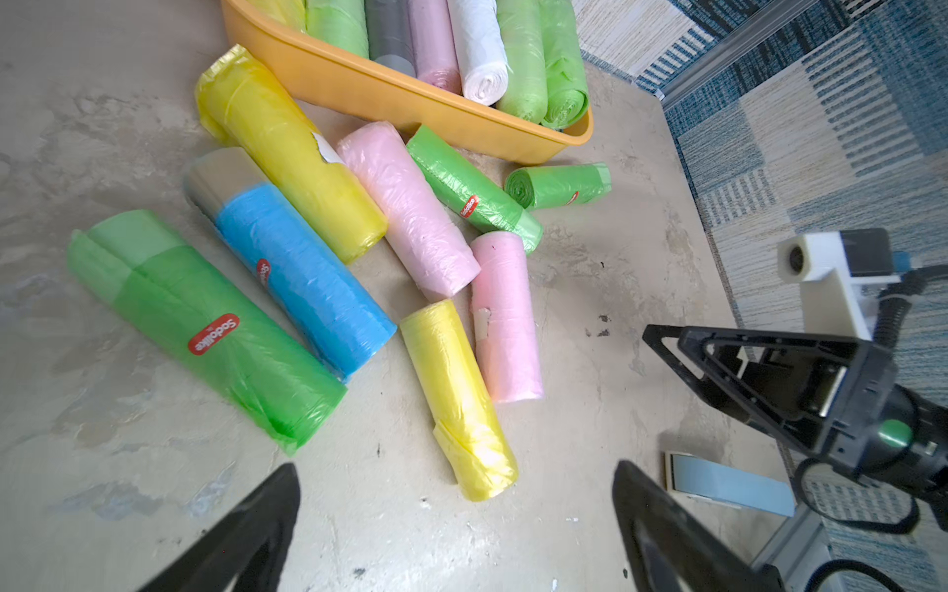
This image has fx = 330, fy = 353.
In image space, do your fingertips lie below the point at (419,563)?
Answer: No.
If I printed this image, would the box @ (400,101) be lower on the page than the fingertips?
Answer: No.
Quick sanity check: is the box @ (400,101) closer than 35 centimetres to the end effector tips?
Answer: yes
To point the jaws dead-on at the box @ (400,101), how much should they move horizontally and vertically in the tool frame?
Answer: The gripper should go 4.4 centimetres left and 9.3 centimetres up.
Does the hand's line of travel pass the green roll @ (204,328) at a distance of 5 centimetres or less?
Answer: no
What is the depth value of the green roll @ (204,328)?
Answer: It's 16.8 centimetres away.
